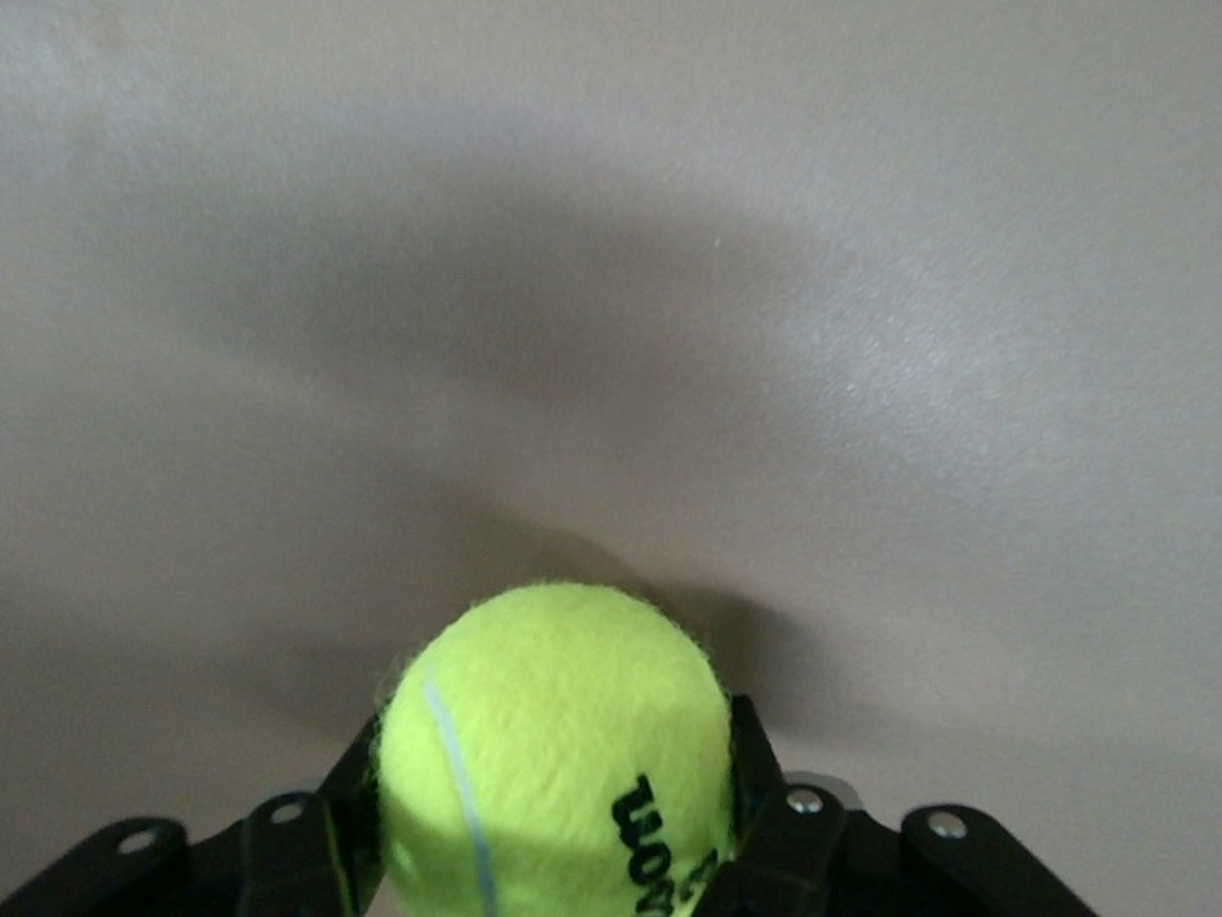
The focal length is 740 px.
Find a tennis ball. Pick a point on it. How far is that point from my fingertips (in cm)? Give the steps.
Where the fingertips would meet: at (566, 730), depth ≈ 16.4 cm
Tennis ball: at (554, 744), depth ≈ 10.8 cm
Forward = object depth − fingertip depth = 10.8 − 16.4 = -5.6 cm
Right of the fingertips ≈ 0.2 cm
Down from the fingertips ≈ -1.8 cm
Distance = √(forward² + right² + down²) = √((-5.6)² + 0.2² + (-1.8)²) = 5.9 cm
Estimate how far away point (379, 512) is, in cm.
16.3
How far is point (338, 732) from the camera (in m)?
0.17
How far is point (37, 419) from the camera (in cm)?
16.5
